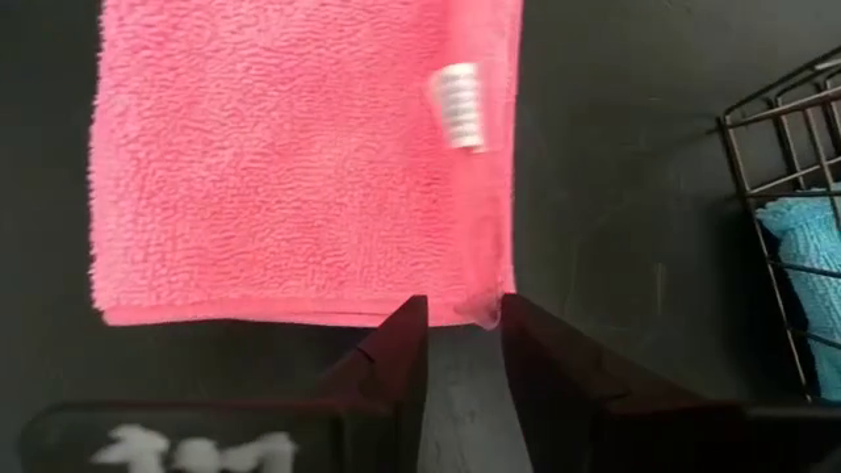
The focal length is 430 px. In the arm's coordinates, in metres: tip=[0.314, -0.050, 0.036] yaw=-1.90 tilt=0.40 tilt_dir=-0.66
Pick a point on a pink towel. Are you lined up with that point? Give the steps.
Pink towel: at (293, 208)
Going straight down, the gripper lands at: (440, 296)
Gap right in the image ≈ -0.049 m
Gap up in the image ≈ 0.029 m
Image right, in the arm's axes = (cos(yaw), sin(yaw)) = (cos(-1.90), sin(-1.90)) = (-0.323, -0.946)
Image up, in the arm's axes = (-sin(yaw), cos(yaw)) = (0.946, -0.323)
Move = gap right * image right + gap up * image up = -0.049 * (-0.323, -0.946) + 0.029 * (0.946, -0.323) = (0.043, 0.037) m
Target = tip + move = (0.314, -0.050) + (0.043, 0.037) = (0.357, -0.013) m
Length of the move = sqrt(0.043^2 + 0.037^2) = 0.057 m
Lined up (within 0.02 m)? 0.057 >= 0.02, so no
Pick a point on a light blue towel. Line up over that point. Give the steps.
Light blue towel: at (798, 218)
Going straight down, the gripper lands at: (440, 296)
Gap right in the image ≈ 0.134 m
Gap up in the image ≈ 0.027 m
Image right, in the arm's axes = (cos(yaw), sin(yaw)) = (cos(-1.90), sin(-1.90)) = (-0.323, -0.946)
Image up, in the arm's axes = (-sin(yaw), cos(yaw)) = (0.946, -0.323)
Move = gap right * image right + gap up * image up = 0.134 * (-0.323, -0.946) + 0.027 * (0.946, -0.323) = (-0.018, -0.135) m
Target = tip + move = (0.314, -0.050) + (-0.018, -0.135) = (0.296, -0.185) m
Length of the move = sqrt((-0.018)^2 + (-0.135)^2) = 0.136 m
Lined up before moving (within 0.02 m)? 0.136 >= 0.02, so no
